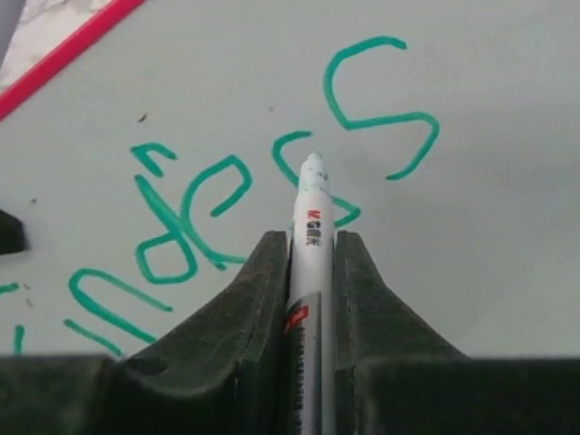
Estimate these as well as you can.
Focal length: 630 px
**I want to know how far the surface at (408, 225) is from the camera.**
about 9.4 inches

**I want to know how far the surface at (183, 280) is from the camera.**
about 10.0 inches

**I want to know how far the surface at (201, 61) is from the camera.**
about 8.0 inches

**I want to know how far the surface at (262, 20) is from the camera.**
about 7.7 inches

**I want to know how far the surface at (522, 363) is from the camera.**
about 1.4 inches

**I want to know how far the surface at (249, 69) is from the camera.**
about 8.0 inches

